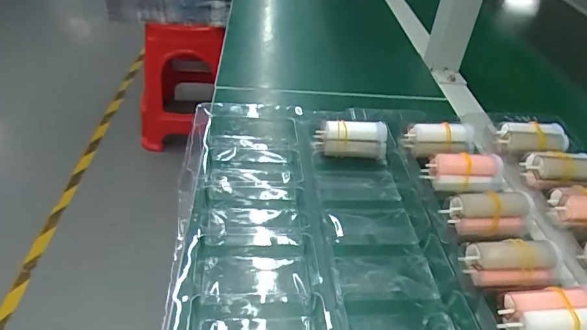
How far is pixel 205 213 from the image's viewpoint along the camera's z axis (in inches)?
13.89

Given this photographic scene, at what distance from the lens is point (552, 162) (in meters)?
0.40

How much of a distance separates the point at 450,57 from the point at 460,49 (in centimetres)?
1.5

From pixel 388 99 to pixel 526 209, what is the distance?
206mm

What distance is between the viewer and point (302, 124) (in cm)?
42.1

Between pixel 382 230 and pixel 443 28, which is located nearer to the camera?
pixel 382 230

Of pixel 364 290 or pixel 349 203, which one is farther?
pixel 349 203

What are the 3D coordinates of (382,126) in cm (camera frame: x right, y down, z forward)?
(8.5, -3.6, 41.4)

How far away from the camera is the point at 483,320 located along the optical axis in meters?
0.30

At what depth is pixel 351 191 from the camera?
388mm

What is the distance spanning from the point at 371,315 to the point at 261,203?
0.416 feet

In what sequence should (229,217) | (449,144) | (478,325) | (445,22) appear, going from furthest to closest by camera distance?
(445,22) → (449,144) → (229,217) → (478,325)

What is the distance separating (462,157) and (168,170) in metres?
0.95

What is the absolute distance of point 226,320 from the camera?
0.938ft

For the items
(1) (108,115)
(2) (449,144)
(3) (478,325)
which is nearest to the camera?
(3) (478,325)

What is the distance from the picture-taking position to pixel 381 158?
41.4cm

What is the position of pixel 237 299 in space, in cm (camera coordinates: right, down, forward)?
(-3.9, 9.3, 30.1)

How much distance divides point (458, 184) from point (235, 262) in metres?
0.20

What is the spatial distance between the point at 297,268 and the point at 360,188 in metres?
0.10

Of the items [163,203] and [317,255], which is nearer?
[317,255]

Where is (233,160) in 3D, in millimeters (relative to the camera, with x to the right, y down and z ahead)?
(-55, -4, 397)

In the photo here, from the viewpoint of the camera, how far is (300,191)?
35.9cm

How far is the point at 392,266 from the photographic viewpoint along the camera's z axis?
0.34 meters
